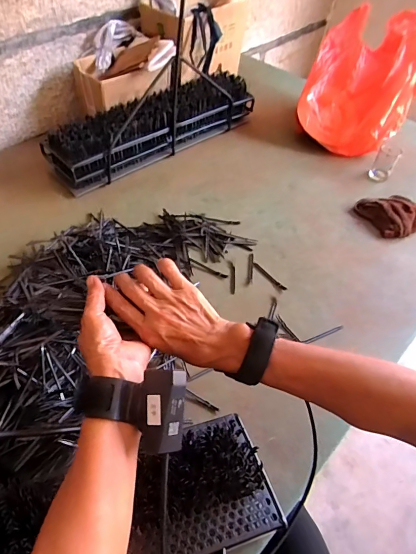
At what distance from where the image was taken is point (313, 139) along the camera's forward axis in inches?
42.45

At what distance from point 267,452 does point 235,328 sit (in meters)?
0.274

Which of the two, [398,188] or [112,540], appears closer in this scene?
[112,540]

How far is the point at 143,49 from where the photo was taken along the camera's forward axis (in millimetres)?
1014

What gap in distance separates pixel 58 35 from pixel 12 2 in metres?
0.121

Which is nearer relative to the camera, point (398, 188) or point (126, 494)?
point (126, 494)

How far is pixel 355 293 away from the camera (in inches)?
30.17

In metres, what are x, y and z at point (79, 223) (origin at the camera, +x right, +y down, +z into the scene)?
(-0.286, -0.112, 0.825)

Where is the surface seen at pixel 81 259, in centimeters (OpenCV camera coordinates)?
(-23.0, -2.8, 66.8)

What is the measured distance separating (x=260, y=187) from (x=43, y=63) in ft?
2.053

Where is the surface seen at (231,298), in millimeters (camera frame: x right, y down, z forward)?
(42, 47, 726)

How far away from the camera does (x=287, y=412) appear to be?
22.69 inches

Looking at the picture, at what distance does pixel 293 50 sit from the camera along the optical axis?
1.687 m

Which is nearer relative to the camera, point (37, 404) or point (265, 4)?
point (37, 404)

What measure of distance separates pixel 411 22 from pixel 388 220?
1.660 feet

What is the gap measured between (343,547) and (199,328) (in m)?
0.930

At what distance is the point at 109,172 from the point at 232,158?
34.2 cm

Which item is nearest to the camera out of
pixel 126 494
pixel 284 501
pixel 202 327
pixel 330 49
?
pixel 126 494

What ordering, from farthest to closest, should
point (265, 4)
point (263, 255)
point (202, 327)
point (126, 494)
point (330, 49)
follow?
point (265, 4)
point (330, 49)
point (263, 255)
point (202, 327)
point (126, 494)

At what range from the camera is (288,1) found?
1.495 m

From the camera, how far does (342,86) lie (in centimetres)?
104.8

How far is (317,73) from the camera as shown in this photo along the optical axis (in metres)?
1.042

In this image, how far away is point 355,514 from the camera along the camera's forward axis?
0.984 meters
